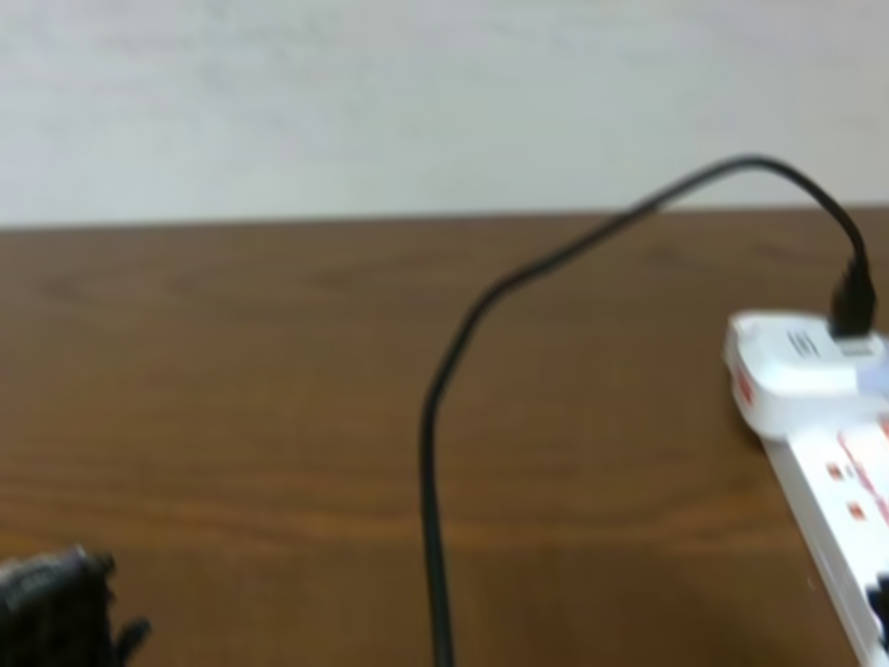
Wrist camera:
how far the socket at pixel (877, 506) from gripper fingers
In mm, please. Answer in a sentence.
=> The fingertips are 254 mm from the socket at pixel (877, 506).
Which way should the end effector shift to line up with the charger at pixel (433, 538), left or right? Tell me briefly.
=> Easy: left.
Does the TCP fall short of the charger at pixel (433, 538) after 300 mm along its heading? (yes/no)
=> no
